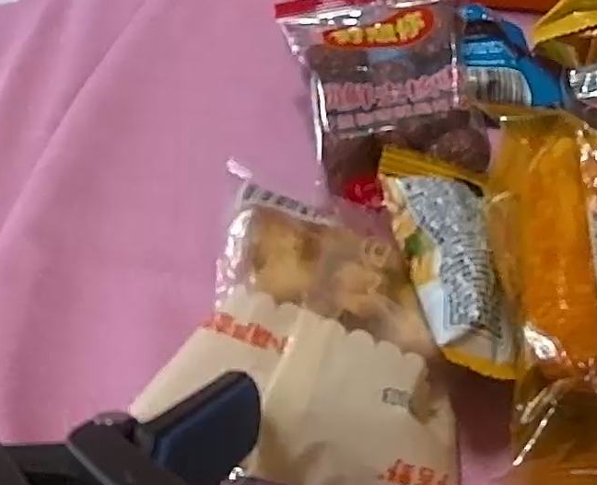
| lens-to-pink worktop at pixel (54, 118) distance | 30 cm |
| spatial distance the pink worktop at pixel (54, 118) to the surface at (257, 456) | 20 cm |
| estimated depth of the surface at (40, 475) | 9 cm |
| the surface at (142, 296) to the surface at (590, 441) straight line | 15 cm |
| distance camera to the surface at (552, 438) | 13 cm |
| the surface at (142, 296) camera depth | 23 cm |
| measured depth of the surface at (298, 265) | 19 cm |
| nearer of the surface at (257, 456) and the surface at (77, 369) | the surface at (257, 456) |
